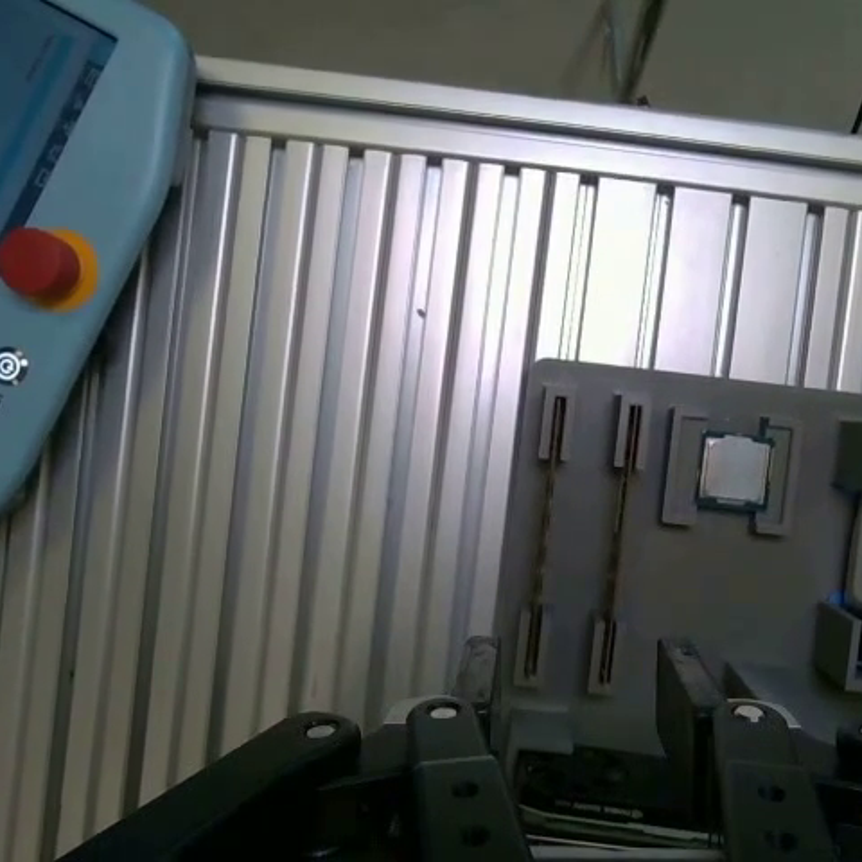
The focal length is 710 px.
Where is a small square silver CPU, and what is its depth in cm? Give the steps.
Pixel: (737, 471)
Endpoints: (700, 467), (768, 475)
Size in pixels = sqrt((768 - 700)^2 + (475 - 467)^2) = 68 px
Actual size: about 3.4 cm
Depth = focal length * actual size / size in pixels = 710 * 3.4 / 68 = 35.5 cm
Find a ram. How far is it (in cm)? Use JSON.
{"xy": [613, 539], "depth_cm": 35.7}
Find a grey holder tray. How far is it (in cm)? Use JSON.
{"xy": [726, 595], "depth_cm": 35.9}
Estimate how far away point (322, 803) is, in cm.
9.7
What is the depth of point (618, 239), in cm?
36.1
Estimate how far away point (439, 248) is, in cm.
36.1
